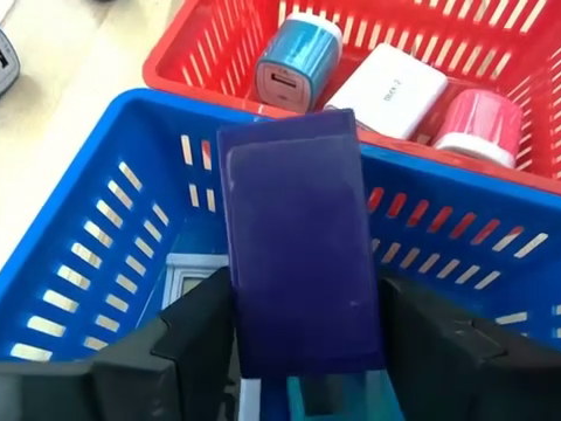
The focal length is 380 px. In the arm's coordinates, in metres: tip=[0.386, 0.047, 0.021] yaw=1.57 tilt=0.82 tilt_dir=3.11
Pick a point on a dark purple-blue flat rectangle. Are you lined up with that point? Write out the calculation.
Dark purple-blue flat rectangle: pixel (300, 222)
Where the gripper would land, going straight down: (306, 279)
Error right in the image ≈ -0.004 m
Error up in the image ≈ 0.005 m
Image right, in the arm's axes = (cos(yaw), sin(yaw)) = (cos(1.57), sin(1.57)) = (0.001, 1.000)
Image up, in the arm's axes = (-sin(yaw), cos(yaw)) = (-1.000, 0.001)
Move = error right × image right + error up × image up = -0.004 × (0.001, 1.000) + 0.005 × (-1.000, 0.001) = (-0.005, -0.004) m
Goal = tip + move = (0.386, 0.047) + (-0.005, -0.004) = (0.381, 0.043) m
Distance to move = √((-0.005)² + (-0.004)²) = 0.006 m
Lined up (within 0.02 m)? 0.006 < 0.02, so yes
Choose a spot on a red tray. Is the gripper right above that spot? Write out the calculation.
Red tray: pixel (548, 105)
Where the gripper would land, going straight down: (306, 279)
Error right in the image ≈ 0.102 m
Error up in the image ≈ 0.074 m
Image right, in the arm's axes = (cos(yaw), sin(yaw)) = (cos(1.57), sin(1.57)) = (0.001, 1.000)
Image up, in the arm's axes = (-sin(yaw), cos(yaw)) = (-1.000, 0.001)
Move = error right × image right + error up × image up = 0.102 × (0.001, 1.000) + 0.074 × (-1.000, 0.001) = (-0.074, 0.102) m
Goal = tip + move = (0.386, 0.047) + (-0.074, 0.102) = (0.312, 0.149) m
Distance to move = √((-0.074)² + 0.102²) = 0.126 m
Lined up (within 0.02 m)? 0.126 ≥ 0.02, so no
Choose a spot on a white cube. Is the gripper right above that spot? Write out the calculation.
White cube: pixel (396, 95)
Where the gripper would land, going straight down: (306, 279)
Error right in the image ≈ 0.042 m
Error up in the image ≈ 0.081 m
Image right, in the arm's axes = (cos(yaw), sin(yaw)) = (cos(1.57), sin(1.57)) = (0.001, 1.000)
Image up, in the arm's axes = (-sin(yaw), cos(yaw)) = (-1.000, 0.001)
Move = error right × image right + error up × image up = 0.042 × (0.001, 1.000) + 0.081 × (-1.000, 0.001) = (-0.081, 0.042) m
Goal = tip + move = (0.386, 0.047) + (-0.081, 0.042) = (0.305, 0.089) m
Distance to move = √((-0.081)² + 0.042²) = 0.091 m
Lined up (within 0.02 m)? 0.091 ≥ 0.02, so no
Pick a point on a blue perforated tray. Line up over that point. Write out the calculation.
Blue perforated tray: pixel (69, 257)
Where the gripper would land, going straight down: (306, 279)
Error right in the image ≈ -0.064 m
Error up in the image ≈ 0.002 m
Image right, in the arm's axes = (cos(yaw), sin(yaw)) = (cos(1.57), sin(1.57)) = (0.001, 1.000)
Image up, in the arm's axes = (-sin(yaw), cos(yaw)) = (-1.000, 0.001)
Move = error right × image right + error up × image up = -0.064 × (0.001, 1.000) + 0.002 × (-1.000, 0.001) = (-0.002, -0.064) m
Goal = tip + move = (0.386, 0.047) + (-0.002, -0.064) = (0.384, -0.017) m
Distance to move = √((-0.002)² + (-0.064)²) = 0.064 m
Lined up before the move (within 0.02 m)? 0.064 ≥ 0.02, so no
